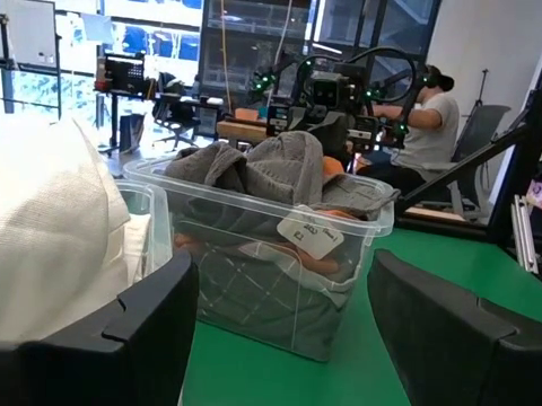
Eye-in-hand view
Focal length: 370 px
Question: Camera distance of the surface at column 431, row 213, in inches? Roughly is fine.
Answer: 35

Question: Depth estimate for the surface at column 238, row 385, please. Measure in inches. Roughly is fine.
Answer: 13

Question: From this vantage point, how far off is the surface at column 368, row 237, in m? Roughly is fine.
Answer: 0.31

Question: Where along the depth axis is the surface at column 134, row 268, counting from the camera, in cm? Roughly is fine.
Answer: 17

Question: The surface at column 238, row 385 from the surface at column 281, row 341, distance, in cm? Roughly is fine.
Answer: 7

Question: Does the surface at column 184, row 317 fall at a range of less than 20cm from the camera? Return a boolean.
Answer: True

